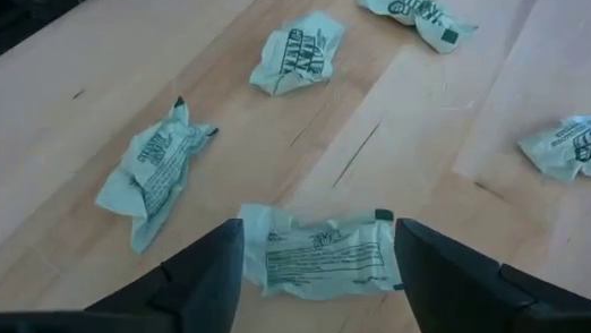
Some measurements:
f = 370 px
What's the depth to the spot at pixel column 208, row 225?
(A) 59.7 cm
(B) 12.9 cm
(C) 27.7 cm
B
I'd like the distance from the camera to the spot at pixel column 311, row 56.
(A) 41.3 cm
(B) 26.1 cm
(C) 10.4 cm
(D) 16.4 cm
D
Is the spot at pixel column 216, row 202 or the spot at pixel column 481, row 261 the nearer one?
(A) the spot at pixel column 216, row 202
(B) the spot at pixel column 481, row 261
B
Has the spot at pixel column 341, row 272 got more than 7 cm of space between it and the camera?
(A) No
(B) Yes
B
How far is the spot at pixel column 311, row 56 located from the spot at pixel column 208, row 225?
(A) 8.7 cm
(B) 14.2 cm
A
